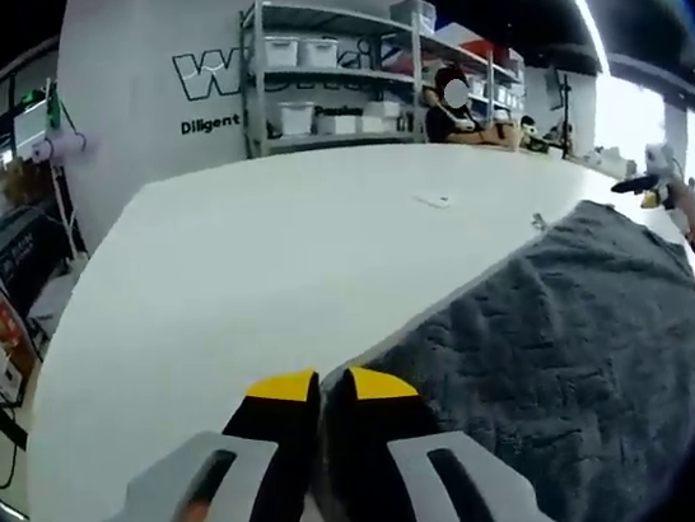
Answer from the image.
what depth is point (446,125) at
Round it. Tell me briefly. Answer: Point (446,125) appears at a camera distance of 5 feet.
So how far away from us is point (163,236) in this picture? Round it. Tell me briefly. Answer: The estimated depth of point (163,236) from the camera is 1 foot.
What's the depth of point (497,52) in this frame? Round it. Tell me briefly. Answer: Point (497,52) appears at a camera distance of 11 feet.
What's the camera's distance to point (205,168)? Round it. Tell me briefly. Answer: Point (205,168) sits 7 feet from the camera.
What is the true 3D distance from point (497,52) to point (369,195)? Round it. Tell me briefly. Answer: A string stretched from point (497,52) to point (369,195) would measure 18 feet.
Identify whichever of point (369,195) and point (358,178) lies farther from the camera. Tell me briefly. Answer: Measured from the camera, the farther of point (369,195) and point (358,178) is point (358,178).
